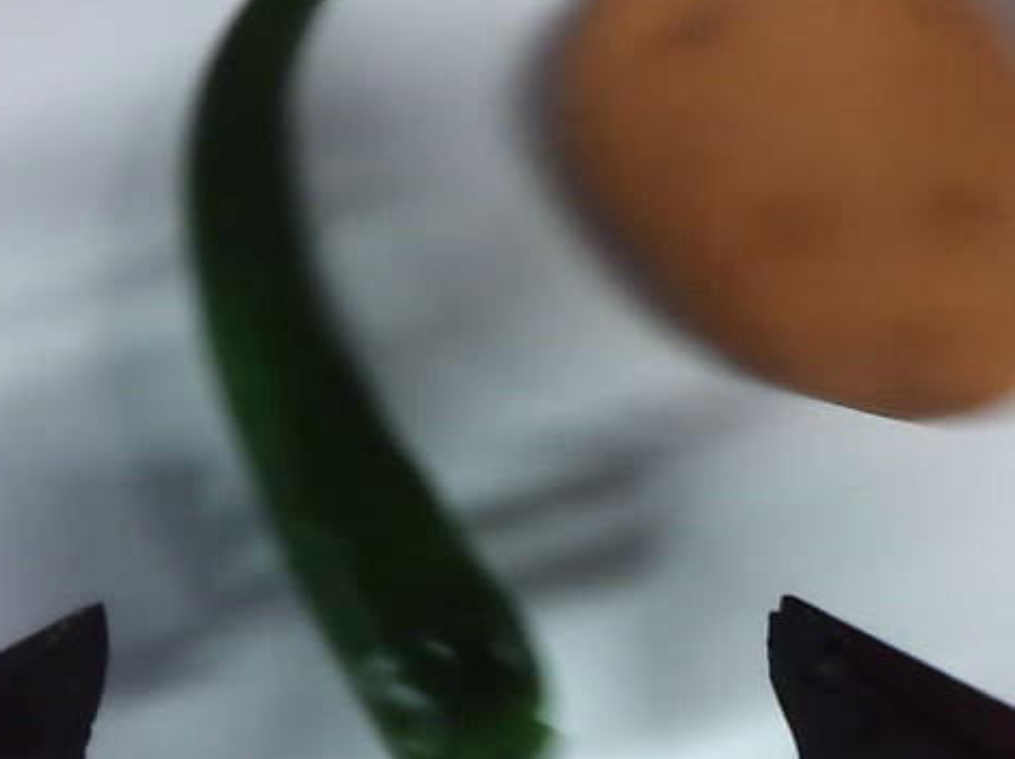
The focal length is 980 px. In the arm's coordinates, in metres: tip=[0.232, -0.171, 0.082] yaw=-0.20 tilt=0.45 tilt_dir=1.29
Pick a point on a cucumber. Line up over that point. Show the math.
Cucumber: at (353, 489)
Spot straight below the gripper: (437, 619)
Error right in the picture ≈ -0.013 m
Error up in the picture ≈ 0.021 m
Picture right, in the arm's axes = (cos(yaw), sin(yaw)) = (cos(-0.20), sin(-0.20)) = (0.980, -0.199)
Picture up, in the arm's axes = (-sin(yaw), cos(yaw)) = (0.199, 0.980)
Move = error right * picture right + error up * picture up = -0.013 * (0.980, -0.199) + 0.021 * (0.199, 0.980) = (-0.009, 0.023) m
Goal = tip + move = (0.232, -0.171) + (-0.009, 0.023) = (0.223, -0.148) m
Length of the move = sqrt((-0.009)^2 + 0.023^2) = 0.025 m
Lined up to begin with (within 0.02 m)? 0.025 >= 0.02, so no
